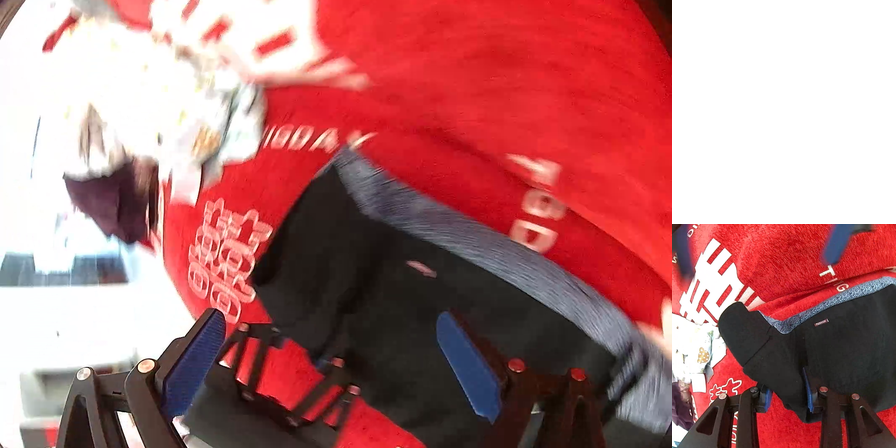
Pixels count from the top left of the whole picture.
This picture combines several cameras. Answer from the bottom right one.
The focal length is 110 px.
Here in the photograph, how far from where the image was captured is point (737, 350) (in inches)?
2.81

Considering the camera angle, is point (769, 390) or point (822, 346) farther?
point (822, 346)

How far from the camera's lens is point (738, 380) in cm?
20.1

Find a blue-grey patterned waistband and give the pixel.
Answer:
(853, 292)

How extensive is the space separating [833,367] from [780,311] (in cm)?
17.7

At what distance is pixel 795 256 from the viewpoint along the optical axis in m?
0.157

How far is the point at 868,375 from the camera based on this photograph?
0.083 meters

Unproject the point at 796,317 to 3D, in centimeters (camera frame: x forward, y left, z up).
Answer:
(17.6, -2.1, 3.1)

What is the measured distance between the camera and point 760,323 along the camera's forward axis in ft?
0.279

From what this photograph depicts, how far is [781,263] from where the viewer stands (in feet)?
0.559

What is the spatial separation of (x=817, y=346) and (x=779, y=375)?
0.072 m

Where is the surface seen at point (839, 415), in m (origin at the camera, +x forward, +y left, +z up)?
(0.043, -0.032, -0.047)

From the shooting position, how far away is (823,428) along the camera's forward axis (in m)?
0.040

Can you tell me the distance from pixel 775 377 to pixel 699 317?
1.166 feet

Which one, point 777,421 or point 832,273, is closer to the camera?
point 777,421

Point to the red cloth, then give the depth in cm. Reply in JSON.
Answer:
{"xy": [788, 258], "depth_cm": 16.2}

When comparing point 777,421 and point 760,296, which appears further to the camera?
point 760,296

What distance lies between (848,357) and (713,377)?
1.115 ft

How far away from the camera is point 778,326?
179mm
